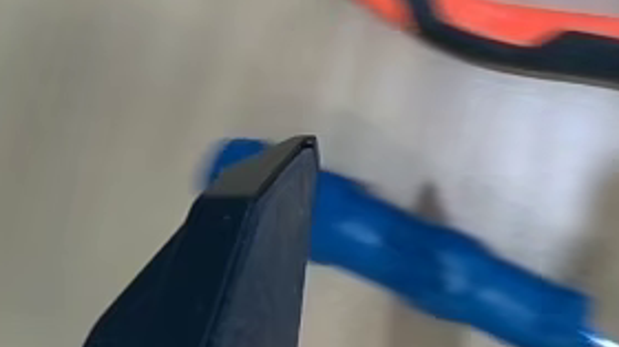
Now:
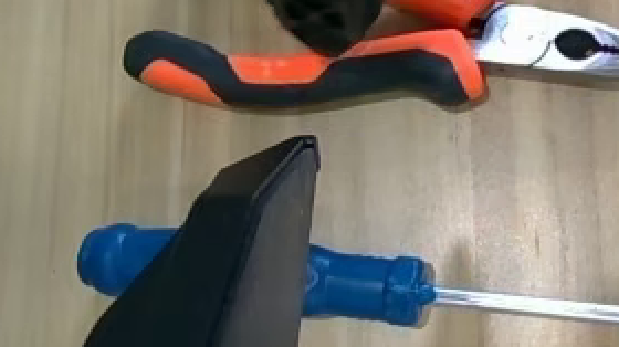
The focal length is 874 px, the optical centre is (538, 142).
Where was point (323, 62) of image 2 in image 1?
[545, 26]
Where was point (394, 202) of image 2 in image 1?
[579, 213]
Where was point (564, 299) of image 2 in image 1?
out of view
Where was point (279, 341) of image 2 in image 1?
on the gripper
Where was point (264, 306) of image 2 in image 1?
on the gripper
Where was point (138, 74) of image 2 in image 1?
out of view
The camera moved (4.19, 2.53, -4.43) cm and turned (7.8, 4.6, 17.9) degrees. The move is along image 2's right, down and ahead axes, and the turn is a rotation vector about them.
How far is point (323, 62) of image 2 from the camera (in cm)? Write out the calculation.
Match in image 1: (545, 26)
Lens distortion: small
With the camera's turn undone = (545, 26) rotated by (-7.8, -4.6, -17.9) degrees = (459, 158)
Parallax in x = 459 - 323 = 136 px
Pixels from centre = 459 - 538 = -79 px
Depth = (focal length × move right - pixels from centre × move ahead) / parallax = (874 × 4.19 - (-79) × (-4.43)) / 136 = (3662.06 - 349.97) / 136 = 3312.09 / 136 = 24.4 cm
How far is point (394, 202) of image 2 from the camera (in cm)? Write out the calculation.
Match in image 1: (579, 213)
Lens distortion: small
With the camera's turn undone = (579, 213) rotated by (-7.8, -4.6, -17.9) degrees = (549, 327)
Parallax in x = 549 - 394 = 155 px
Pixels from centre = 549 - 538 = 11 px
Depth = (focal length × move right - pixels from centre × move ahead) / parallax = (874 × 4.19 - 11 × (-4.43)) / 155 = (3662.06 - (-48.73)) / 155 = 3710.79 / 155 = 23.9 cm
